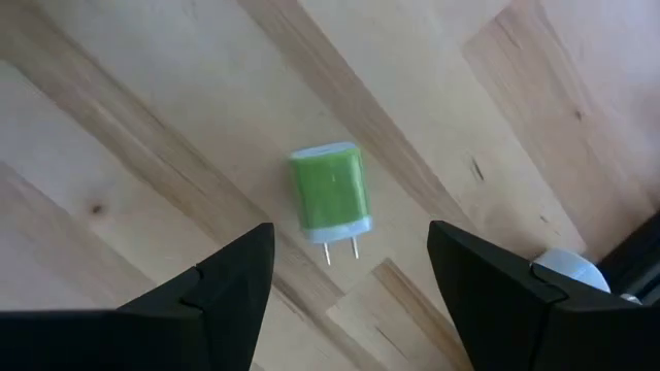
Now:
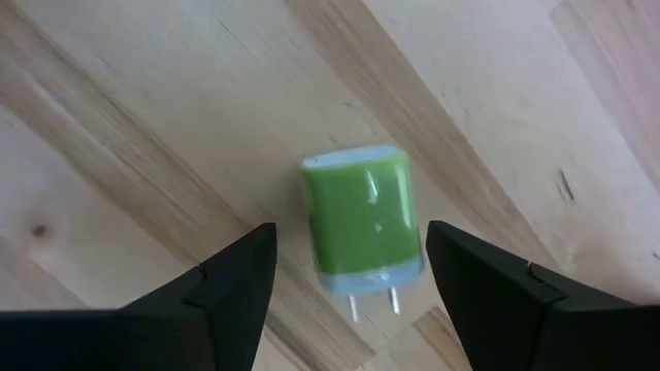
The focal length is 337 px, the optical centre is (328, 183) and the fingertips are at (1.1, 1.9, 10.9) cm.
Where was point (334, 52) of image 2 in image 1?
[310, 76]
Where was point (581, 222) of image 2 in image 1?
[489, 195]
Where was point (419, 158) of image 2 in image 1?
[371, 151]
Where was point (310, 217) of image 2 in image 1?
[296, 192]
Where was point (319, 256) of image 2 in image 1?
[302, 217]
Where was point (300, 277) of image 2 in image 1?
[289, 240]
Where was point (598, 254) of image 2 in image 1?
[502, 218]
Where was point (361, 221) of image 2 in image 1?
[329, 193]
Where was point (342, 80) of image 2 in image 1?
[316, 96]
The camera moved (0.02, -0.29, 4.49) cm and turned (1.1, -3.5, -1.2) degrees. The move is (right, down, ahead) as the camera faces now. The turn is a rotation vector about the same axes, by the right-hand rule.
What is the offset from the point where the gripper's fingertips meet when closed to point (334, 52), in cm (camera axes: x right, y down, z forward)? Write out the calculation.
Match in image 1: (310, 76)
Lens distortion: small
With the camera's turn undone = (310, 76) rotated by (-1.1, 3.5, 1.2) degrees = (333, 83)
Parallax in y = 83 - 52 = 31 px
Pixels from centre = 83 - 183 = -100 px
Depth = (focal length · move down - pixels from centre · move ahead) / parallax = (337 · (-0.29) - (-100) · 4.49) / 31 = (-97.73 - (-449)) / 31 = 351.27 / 31 = 11.3 cm
Right of the camera = (x - centre x) · depth / focal length = (334 - 328) · 11.3 / 337 = 0.2 cm
Down from the camera = (y - centre y) · depth / focal length = (52 - 183) · 11.3 / 337 = -4.4 cm
From the fingertips = (right, down, depth) - fingertips = (0.2, -4.4, 11.3) - (1.1, 1.9, 10.9) = (-0.9, -6.3, 0.4) cm
Between the fingers? no
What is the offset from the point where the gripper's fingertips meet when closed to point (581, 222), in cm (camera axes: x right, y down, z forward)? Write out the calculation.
Match in image 1: (489, 195)
Lens distortion: small
With the camera's turn undone = (489, 195) rotated by (-1.1, 3.5, 1.2) degrees = (515, 206)
Parallax in x = 515 - 581 = -66 px
Pixels from centre = 515 - 328 = 187 px
Depth = (focal length · move right - pixels from centre · move ahead) / parallax = (337 · 0.02 - 187 · 4.49) / (-66) = (6.74 - 839.63) / (-66) = -832.89 / (-66) = 12.6 cm
Right of the camera = (x - centre x) · depth / focal length = (581 - 328) · 12.6 / 337 = 9.5 cm
Down from the camera = (y - centre y) · depth / focal length = (222 - 183) · 12.6 / 337 = 1.5 cm
From the fingertips = (right, down, depth) - fingertips = (9.5, 1.5, 12.6) - (1.1, 1.9, 10.9) = (8.4, -0.4, 1.7) cm
Between the fingers? no
